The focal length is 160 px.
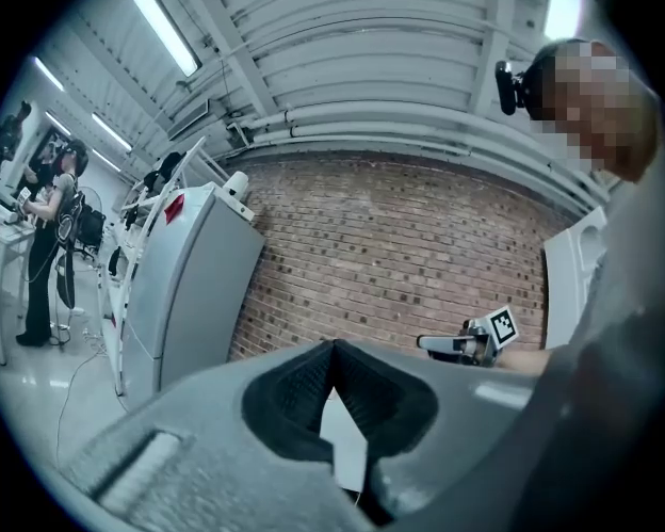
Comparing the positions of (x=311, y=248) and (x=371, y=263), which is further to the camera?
(x=311, y=248)

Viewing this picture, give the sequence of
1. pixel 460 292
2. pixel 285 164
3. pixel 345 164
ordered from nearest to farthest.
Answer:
1. pixel 460 292
2. pixel 345 164
3. pixel 285 164

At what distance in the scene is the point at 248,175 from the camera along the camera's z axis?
153.3 cm

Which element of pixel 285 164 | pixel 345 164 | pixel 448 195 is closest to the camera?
pixel 448 195

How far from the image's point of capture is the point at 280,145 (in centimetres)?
159.3

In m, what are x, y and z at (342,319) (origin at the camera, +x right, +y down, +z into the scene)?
(0.059, 0.314, 0.917)

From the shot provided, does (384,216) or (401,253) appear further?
(384,216)

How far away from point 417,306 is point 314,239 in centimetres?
78.4

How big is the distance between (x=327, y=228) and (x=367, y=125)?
89.8 cm

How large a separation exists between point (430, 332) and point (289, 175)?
5.459ft

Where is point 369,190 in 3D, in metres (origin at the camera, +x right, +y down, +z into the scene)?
(0.277, -0.574, 1.132)

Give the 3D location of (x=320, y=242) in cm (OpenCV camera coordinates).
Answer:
(-8.4, -16.1, 108.9)

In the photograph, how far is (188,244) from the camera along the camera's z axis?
572mm

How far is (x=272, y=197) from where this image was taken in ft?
4.355

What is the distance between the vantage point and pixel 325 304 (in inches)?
37.93

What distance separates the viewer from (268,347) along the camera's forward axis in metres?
0.959

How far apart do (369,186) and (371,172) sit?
6.32 inches

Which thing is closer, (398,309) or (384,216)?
(398,309)

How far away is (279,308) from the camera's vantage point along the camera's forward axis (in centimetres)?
101.7

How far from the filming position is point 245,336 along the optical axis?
101.0cm

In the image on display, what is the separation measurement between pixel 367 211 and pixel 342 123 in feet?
2.620

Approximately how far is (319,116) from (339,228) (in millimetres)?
975

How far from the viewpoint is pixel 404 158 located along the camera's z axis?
1.169m
